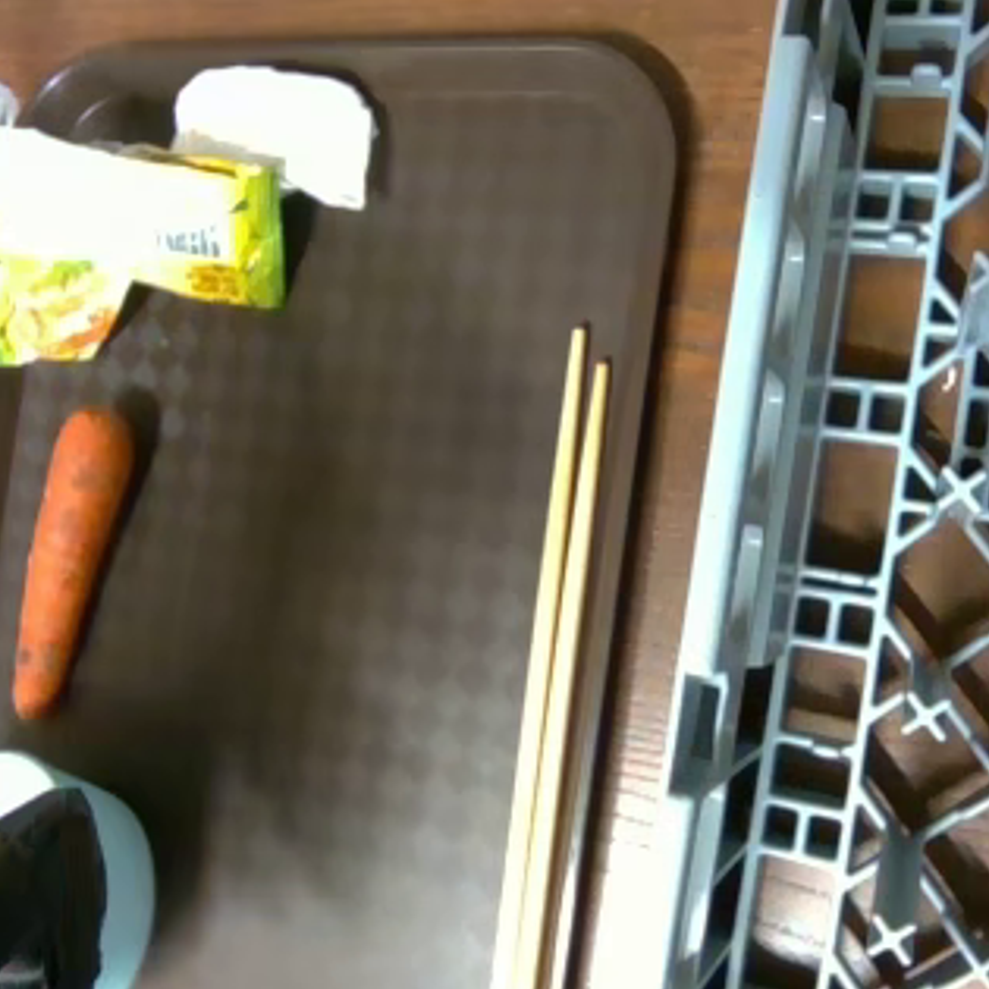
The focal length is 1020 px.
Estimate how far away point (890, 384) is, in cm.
31.8
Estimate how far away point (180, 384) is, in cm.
41.7
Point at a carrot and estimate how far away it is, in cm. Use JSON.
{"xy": [92, 459], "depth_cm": 40.1}
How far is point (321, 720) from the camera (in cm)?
38.8
